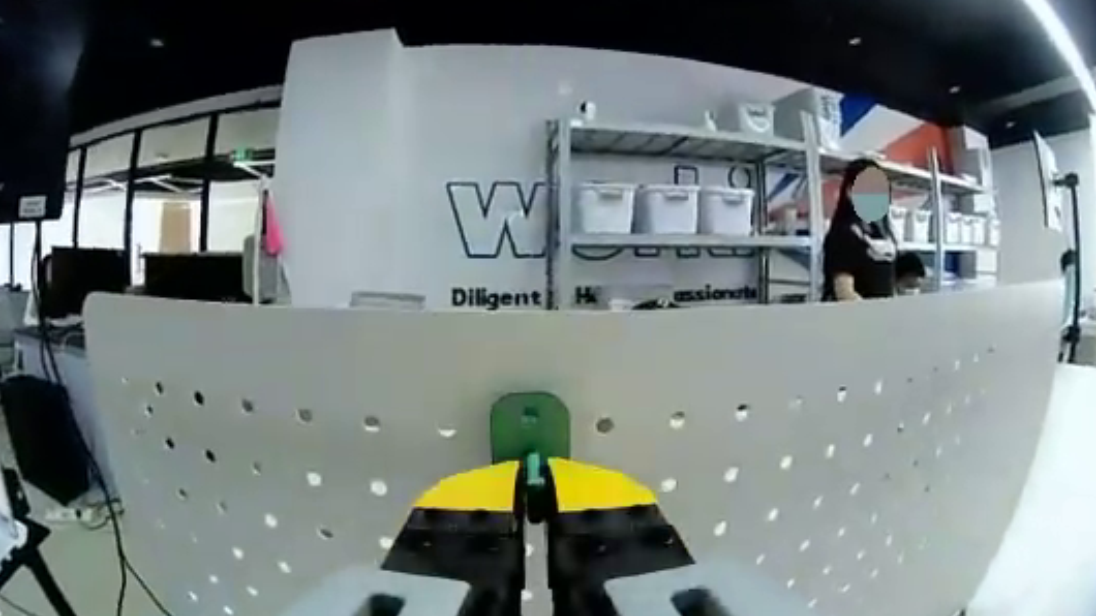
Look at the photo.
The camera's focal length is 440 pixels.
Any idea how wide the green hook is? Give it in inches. 1.0 inches.
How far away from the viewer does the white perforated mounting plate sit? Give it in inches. 5.4 inches.
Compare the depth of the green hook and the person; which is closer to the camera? The green hook.
